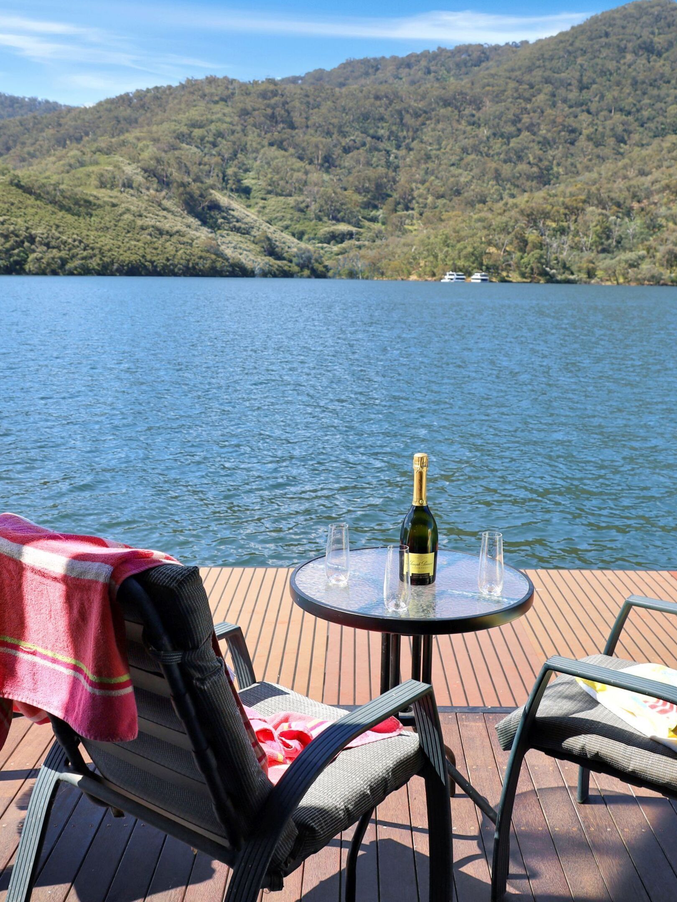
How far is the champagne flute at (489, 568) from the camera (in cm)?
217.6
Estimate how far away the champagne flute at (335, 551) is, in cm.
227.7
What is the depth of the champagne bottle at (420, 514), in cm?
220.3
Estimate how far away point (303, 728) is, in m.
1.771
